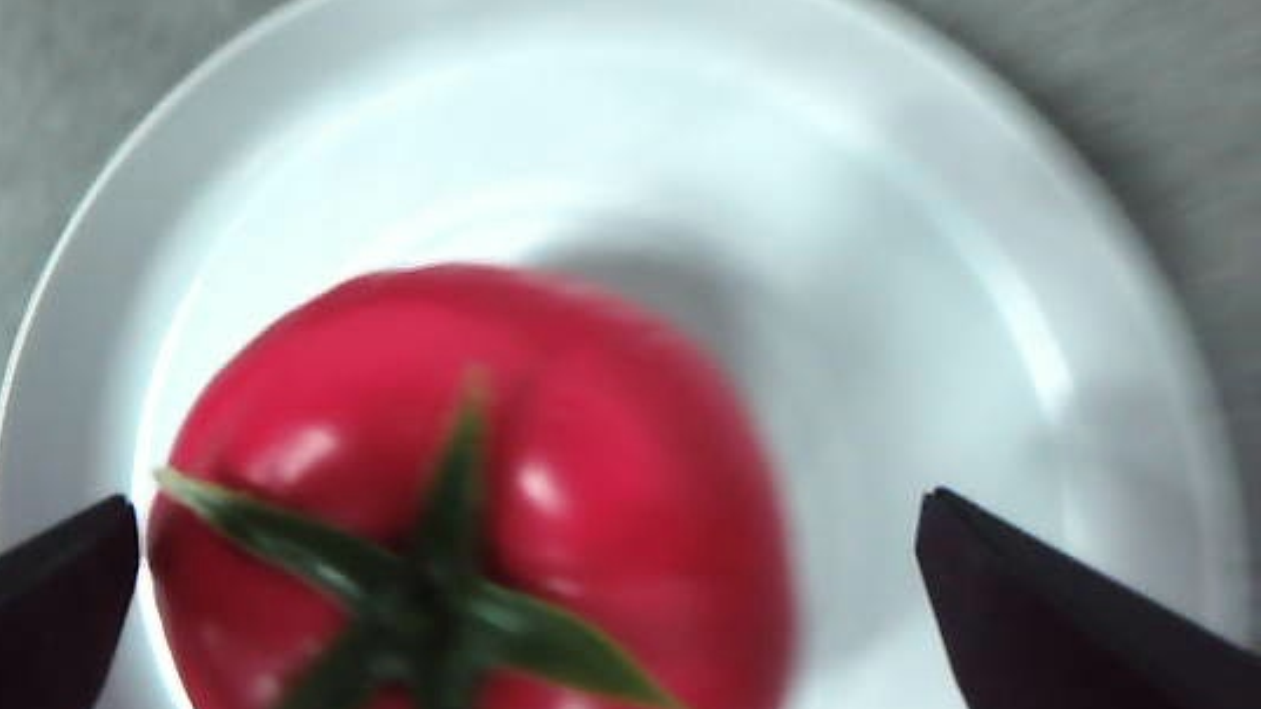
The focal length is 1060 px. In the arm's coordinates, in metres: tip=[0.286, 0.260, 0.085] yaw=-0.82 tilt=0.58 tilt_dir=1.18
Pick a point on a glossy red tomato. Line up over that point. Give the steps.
Glossy red tomato: pixel (632, 498)
Where the gripper would land: (536, 526)
Offset right in the image ~ 0.013 m
Offset up in the image ~ 0.004 m
Image right, in the arm's axes = (cos(yaw), sin(yaw)) = (cos(-0.82), sin(-0.82)) = (0.682, -0.731)
Image up, in the arm's axes = (-sin(yaw), cos(yaw)) = (0.731, 0.682)
Move = offset right * image right + offset up * image up = 0.013 * (0.682, -0.731) + 0.004 * (0.731, 0.682) = (0.012, -0.007) m
Target = tip + move = (0.286, 0.260) + (0.012, -0.007) = (0.298, 0.253) m
Distance to move = sqrt(0.012**2 + (-0.007)**2) = 0.014 m
Lined up before the move (within 0.02 m)? 0.014 < 0.02, so yes
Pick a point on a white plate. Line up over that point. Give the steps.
White plate: pixel (693, 123)
Where the gripper would land: (536, 526)
Offset right in the image ~ 0.014 m
Offset up in the image ~ 0.061 m
Image right, in the arm's axes = (cos(yaw), sin(yaw)) = (cos(-0.82), sin(-0.82)) = (0.682, -0.731)
Image up, in the arm's axes = (-sin(yaw), cos(yaw)) = (0.731, 0.682)
Move = offset right * image right + offset up * image up = 0.014 * (0.682, -0.731) + 0.061 * (0.731, 0.682) = (0.054, 0.031) m
Target = tip + move = (0.286, 0.260) + (0.054, 0.031) = (0.340, 0.291) m
Distance to move = sqrt(0.054**2 + 0.031**2) = 0.062 m
Lined up before the move (within 0.02 m)? 0.062 >= 0.02, so no
